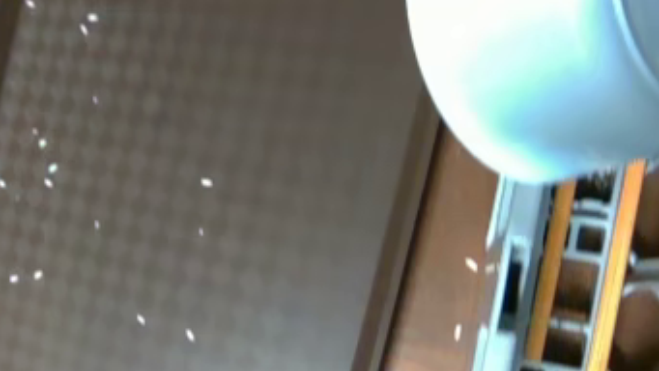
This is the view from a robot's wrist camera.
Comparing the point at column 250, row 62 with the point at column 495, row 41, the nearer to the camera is the point at column 495, row 41.
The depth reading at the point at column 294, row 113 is 0.350 m.
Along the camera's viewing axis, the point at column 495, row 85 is 0.186 m out.
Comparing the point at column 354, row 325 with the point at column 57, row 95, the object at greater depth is the point at column 57, row 95.
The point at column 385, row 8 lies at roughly 0.348 m from the camera.
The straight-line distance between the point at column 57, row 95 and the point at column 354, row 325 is 0.238 m.
